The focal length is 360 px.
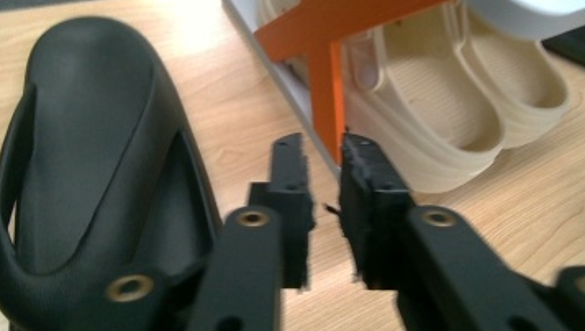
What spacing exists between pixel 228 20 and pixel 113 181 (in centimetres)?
19.7

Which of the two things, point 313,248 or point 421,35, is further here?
point 421,35

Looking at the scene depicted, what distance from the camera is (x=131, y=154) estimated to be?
21.6 centimetres

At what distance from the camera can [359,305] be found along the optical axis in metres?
0.233

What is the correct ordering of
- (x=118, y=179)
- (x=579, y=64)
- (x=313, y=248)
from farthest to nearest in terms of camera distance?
(x=579, y=64) > (x=313, y=248) > (x=118, y=179)

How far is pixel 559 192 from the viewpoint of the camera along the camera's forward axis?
1.036 feet

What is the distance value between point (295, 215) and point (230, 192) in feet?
0.573

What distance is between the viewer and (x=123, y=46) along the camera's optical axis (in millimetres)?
270

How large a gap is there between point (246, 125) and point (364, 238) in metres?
0.210

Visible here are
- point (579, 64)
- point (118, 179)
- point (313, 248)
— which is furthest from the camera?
point (579, 64)

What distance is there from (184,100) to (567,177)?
346 millimetres

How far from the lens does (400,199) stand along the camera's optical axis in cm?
8.0

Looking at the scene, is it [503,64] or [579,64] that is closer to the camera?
[503,64]

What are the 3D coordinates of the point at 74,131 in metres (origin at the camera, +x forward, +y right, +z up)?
(0.239, -0.149, 0.023)

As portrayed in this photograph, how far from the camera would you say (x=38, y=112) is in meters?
0.242

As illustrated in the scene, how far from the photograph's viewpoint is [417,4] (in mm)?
161

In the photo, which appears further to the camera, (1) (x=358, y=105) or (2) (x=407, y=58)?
(2) (x=407, y=58)

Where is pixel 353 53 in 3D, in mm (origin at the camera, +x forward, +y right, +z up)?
(245, 42, 78)

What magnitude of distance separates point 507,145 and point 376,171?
0.822 feet

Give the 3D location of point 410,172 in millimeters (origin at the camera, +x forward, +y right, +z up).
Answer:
(248, 82, -5)

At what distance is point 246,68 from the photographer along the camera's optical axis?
12.19 inches

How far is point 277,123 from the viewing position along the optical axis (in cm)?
28.8
